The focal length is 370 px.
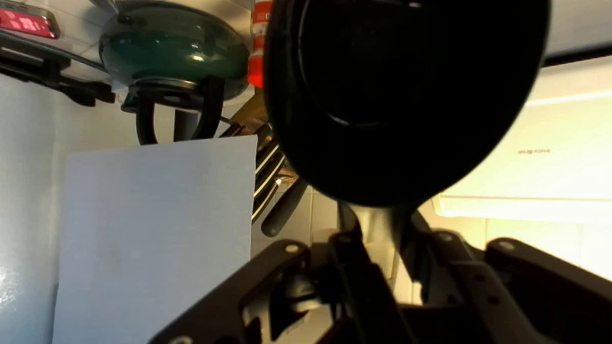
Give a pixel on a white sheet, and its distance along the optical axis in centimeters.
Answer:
[157,233], 46.1 centimeters

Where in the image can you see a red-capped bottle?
(256, 68)

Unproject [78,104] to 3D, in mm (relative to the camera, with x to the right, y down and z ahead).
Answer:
(-478, -141, 778)

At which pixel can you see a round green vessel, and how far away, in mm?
(172,49), 461 mm

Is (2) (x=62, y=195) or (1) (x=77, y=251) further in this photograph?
(2) (x=62, y=195)

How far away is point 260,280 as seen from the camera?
0.103m

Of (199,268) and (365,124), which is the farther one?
(199,268)

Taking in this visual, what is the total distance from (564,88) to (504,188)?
0.418ft

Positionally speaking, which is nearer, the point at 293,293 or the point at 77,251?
the point at 293,293

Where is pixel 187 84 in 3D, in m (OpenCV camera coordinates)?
(-0.157, -0.116, 0.491)

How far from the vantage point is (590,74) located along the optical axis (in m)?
0.365

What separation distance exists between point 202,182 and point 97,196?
11.56 inches

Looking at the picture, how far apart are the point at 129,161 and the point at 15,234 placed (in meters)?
0.373

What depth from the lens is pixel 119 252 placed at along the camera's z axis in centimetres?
53.1

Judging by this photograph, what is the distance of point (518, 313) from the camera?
3.24 inches

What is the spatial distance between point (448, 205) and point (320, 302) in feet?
1.362

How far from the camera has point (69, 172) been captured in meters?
0.687

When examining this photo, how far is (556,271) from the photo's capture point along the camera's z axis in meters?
0.104

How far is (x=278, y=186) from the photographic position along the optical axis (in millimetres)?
535

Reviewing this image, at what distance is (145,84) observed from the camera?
0.488 meters
